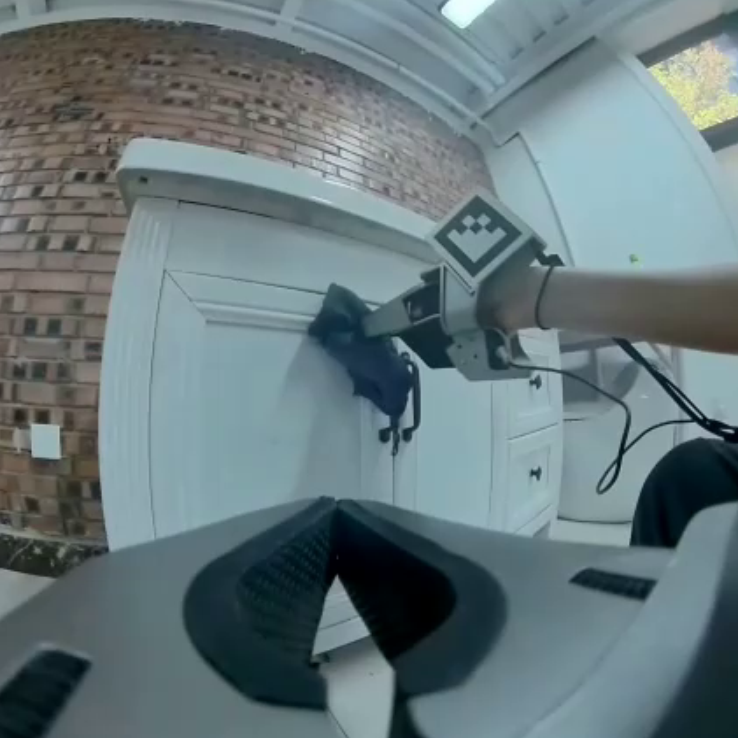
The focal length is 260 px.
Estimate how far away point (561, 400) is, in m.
0.688
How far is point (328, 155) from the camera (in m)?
1.090
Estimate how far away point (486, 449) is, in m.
0.483
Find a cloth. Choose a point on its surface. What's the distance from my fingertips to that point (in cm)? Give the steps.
Where the fingertips would meet: at (353, 487), depth ≈ 11.0 cm
Cloth: at (381, 377), depth ≈ 29.1 cm
Forward = object depth - fingertip depth = 29.1 - 11.0 = 18.1 cm
Right of the fingertips ≈ 4.3 cm
Down from the fingertips ≈ -4.0 cm
Straight-line distance = √(forward² + right² + down²) = √(18.1² + 4.3² + (-4.0)²) = 19.0 cm
